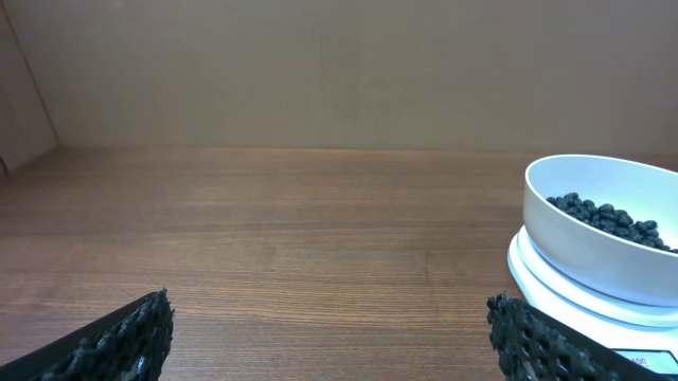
### For the scale near (634,327), what's the left/right correction for the gripper? Use mm. Reply in plain English.
To line the gripper up with the scale near (634,327), it needs to move 227 mm to the right.

### need the TCP aimed at the scale near (634,327), camera frame up or down? Reply in plain English.
In the gripper's camera frame, the direction toward the scale near (634,327) is down.

### Compared with the jaws, is the white bowl near (629,270) on the left or the right? Reply in plain English.
In the photo, the white bowl near (629,270) is found to the right of the gripper.

### How far is it, along the gripper's heading, from the fingertips to the white bowl near (629,270)? Use mm. Reply in plain English.
In the gripper's forward direction, the gap from the tips to the white bowl near (629,270) measures 119 mm.

### Along the approach axis, how far is the scale near (634,327) ahead of the jaws? Use mm. Reply in plain English.
The gripper's remaining advance to be level with the scale near (634,327) is 120 mm.

